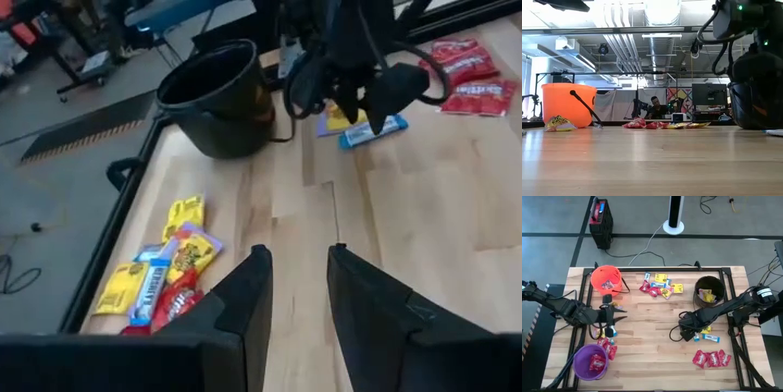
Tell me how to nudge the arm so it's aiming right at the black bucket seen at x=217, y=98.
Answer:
8.1 centimeters to the left and 2.0 centimeters up
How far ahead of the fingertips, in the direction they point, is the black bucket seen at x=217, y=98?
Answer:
about 40.6 centimeters
